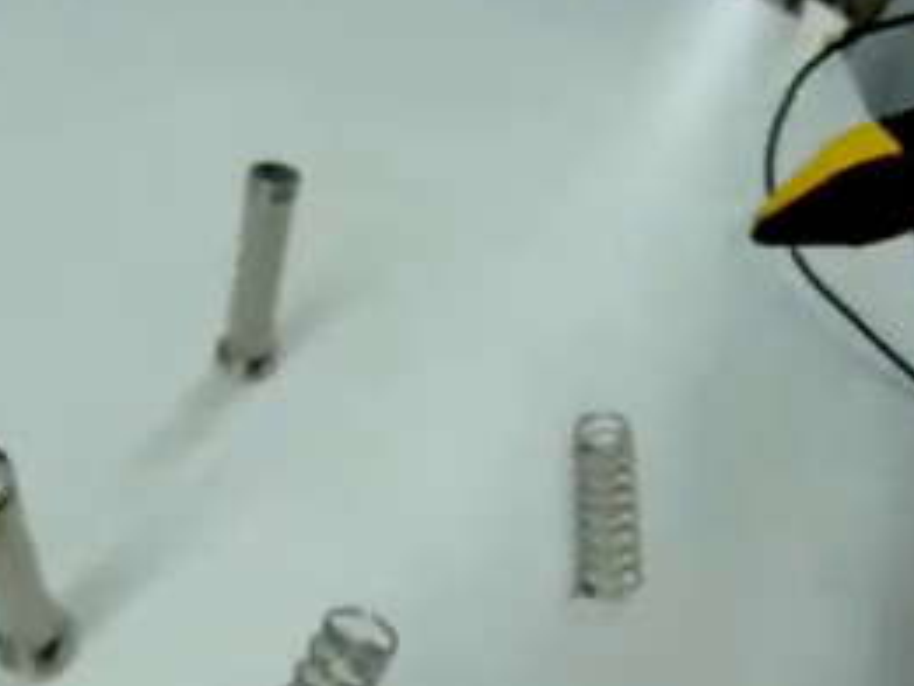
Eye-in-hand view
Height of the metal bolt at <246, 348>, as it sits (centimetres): 6
